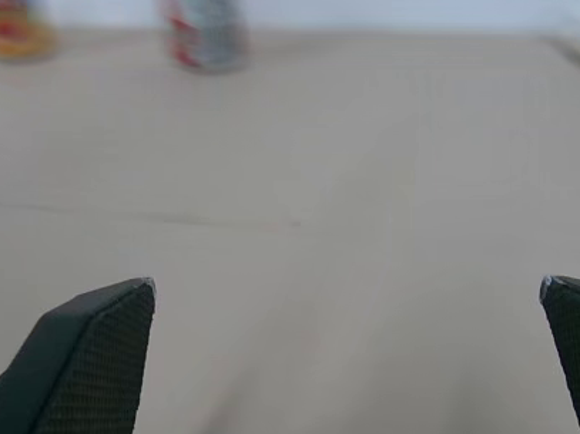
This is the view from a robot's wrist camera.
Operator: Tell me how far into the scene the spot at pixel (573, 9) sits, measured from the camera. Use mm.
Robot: about 450 mm
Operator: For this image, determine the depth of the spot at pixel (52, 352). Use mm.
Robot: about 69 mm
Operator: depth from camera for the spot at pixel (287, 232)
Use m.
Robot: about 0.268 m
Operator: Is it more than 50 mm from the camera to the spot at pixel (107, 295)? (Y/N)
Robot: Y
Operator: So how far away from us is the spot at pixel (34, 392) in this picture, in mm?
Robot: about 63 mm
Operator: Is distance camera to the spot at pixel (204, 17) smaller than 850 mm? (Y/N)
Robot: Y
